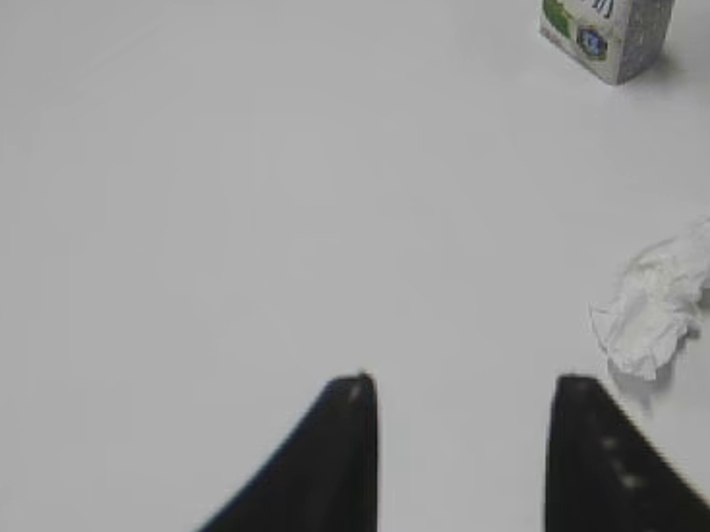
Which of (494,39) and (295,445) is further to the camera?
(494,39)

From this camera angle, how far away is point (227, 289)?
1.474 feet

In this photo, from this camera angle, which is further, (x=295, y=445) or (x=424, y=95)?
(x=424, y=95)

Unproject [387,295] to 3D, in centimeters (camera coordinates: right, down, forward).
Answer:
(1.5, 1.3, 44.0)

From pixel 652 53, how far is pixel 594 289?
0.547 feet

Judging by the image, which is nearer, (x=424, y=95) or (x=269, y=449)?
(x=269, y=449)

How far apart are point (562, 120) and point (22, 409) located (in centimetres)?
29.6

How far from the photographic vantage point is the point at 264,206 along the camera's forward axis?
1.573 ft

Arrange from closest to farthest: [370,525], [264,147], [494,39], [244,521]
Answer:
1. [244,521]
2. [370,525]
3. [264,147]
4. [494,39]

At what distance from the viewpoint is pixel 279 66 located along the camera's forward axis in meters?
0.545

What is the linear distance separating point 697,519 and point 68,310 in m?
0.398

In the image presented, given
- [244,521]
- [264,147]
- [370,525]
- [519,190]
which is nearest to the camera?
[244,521]

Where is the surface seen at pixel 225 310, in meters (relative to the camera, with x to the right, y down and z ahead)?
(-0.058, 0.020, 0.442)

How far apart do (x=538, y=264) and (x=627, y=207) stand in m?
0.058

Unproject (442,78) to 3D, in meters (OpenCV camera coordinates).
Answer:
(0.049, -0.106, 0.530)

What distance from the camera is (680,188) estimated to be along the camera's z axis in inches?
18.32

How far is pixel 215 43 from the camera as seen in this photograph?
563 millimetres

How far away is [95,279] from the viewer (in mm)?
459

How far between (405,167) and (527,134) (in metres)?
0.069

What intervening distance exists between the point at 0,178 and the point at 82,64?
9.2 centimetres

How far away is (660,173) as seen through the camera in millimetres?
473

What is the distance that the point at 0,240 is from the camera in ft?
1.570

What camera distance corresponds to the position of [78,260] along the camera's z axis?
467 mm
